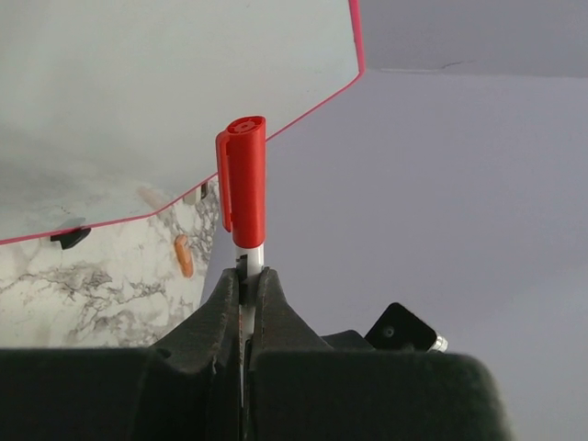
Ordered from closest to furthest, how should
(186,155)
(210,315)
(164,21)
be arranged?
1. (210,315)
2. (164,21)
3. (186,155)

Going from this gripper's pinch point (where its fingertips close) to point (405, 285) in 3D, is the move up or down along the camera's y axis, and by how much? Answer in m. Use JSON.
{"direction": "down", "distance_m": 0.098}

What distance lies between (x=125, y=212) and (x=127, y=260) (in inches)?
4.54

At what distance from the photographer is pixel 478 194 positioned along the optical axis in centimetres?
75.9

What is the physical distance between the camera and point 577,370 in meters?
0.67

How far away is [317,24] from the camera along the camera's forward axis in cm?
24.1

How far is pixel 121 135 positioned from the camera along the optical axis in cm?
23.2

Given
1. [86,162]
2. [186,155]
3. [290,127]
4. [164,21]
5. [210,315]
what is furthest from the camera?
[290,127]

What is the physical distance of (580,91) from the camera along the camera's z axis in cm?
77.5

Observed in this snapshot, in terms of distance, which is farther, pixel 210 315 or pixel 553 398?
pixel 553 398

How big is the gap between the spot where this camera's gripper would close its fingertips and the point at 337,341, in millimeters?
129

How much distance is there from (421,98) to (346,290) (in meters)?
0.41

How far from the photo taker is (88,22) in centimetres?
13.5

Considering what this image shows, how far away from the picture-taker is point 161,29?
16.2 cm

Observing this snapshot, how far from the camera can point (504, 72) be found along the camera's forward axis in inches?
31.34

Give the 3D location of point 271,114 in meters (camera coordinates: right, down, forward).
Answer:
(-0.021, -0.095, 0.359)

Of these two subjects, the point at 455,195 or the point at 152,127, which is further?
the point at 455,195

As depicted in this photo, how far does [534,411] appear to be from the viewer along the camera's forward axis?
66.3 cm

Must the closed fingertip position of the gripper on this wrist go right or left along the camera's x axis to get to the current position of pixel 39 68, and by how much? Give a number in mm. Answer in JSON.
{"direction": "left", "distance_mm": 79}

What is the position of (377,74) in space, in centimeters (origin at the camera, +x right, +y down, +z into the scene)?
(17.2, -30.4, 84.5)

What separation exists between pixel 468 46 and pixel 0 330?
31.96 inches

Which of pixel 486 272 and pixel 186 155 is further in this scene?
pixel 486 272

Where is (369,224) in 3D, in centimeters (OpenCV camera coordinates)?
(14.4, 0.8, 77.7)

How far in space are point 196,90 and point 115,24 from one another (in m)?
0.09

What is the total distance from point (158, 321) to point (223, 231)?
26.4 cm

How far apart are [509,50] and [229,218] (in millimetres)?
790

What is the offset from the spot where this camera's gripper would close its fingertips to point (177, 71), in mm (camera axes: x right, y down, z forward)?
(-43, -97, 52)
